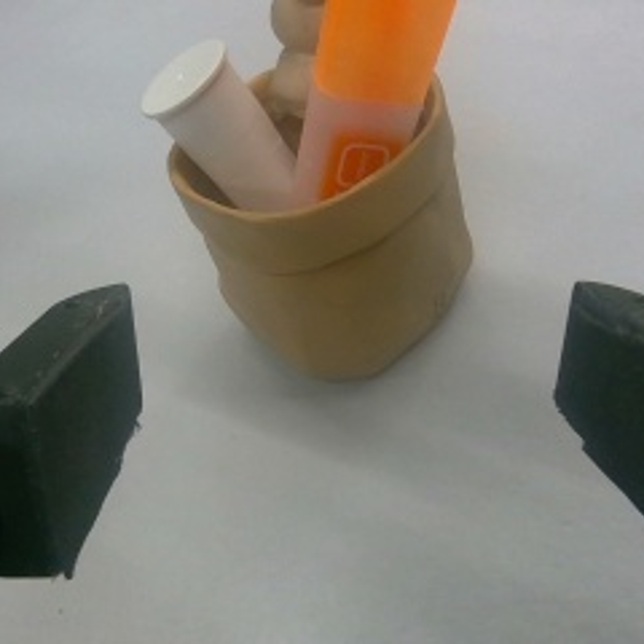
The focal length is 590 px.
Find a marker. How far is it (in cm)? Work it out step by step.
Pixel: (371, 92)
Opposite edges: (311, 89), (419, 109)
Span in pixels = √((419 - 311)² + (109 - 89)²) = 110 px
Real span ≈ 2.5 cm
Depth = focal length · real span / span in pixels = 590 · 2.5 / 110 = 13.4 cm
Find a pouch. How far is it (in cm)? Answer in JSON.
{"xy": [344, 283], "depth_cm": 15.4}
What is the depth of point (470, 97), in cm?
28.0
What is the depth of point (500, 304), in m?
0.20
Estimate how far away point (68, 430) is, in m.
0.07
